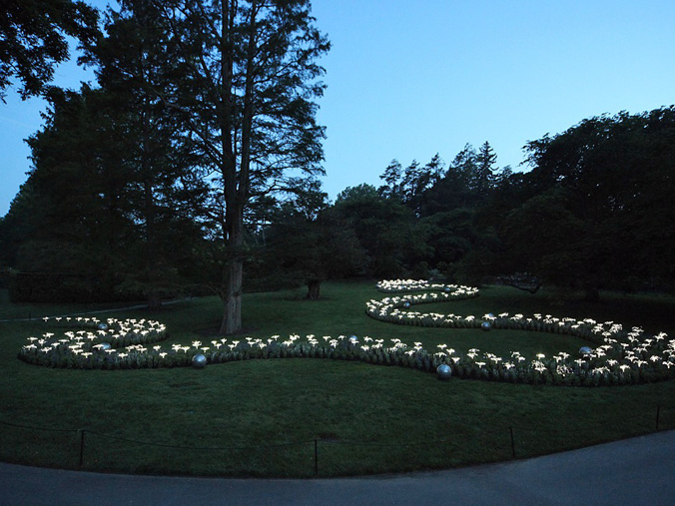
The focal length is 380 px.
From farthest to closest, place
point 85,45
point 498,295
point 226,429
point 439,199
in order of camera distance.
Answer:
point 439,199 > point 498,295 > point 85,45 > point 226,429

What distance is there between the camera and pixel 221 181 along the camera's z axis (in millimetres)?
17621

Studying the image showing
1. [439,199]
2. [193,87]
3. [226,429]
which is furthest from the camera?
[439,199]

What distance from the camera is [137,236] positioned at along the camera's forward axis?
19.3 meters

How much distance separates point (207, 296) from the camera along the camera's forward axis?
113 feet

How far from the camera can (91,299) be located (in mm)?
28946

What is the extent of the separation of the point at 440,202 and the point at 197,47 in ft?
192

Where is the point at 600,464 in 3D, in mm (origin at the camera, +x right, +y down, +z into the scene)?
(4221, 3408, 6363)

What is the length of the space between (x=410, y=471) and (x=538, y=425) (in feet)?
10.6

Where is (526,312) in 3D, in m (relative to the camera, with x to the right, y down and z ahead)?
(10.33, 3.29, 21.46)

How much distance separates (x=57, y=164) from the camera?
24943 mm

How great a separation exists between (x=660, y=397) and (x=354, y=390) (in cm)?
716

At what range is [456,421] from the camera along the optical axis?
7822 millimetres

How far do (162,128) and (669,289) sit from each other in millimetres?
30783

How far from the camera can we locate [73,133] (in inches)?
911

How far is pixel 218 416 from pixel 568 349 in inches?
509

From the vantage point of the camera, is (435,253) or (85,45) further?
(435,253)

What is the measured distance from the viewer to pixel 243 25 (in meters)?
16.3

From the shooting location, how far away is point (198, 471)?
5.78 meters

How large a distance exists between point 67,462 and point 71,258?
19940 millimetres

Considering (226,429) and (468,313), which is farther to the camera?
(468,313)

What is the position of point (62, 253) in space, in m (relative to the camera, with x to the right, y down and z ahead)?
(-16.32, 0.07, 21.82)

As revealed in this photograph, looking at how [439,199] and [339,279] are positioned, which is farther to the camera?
[439,199]
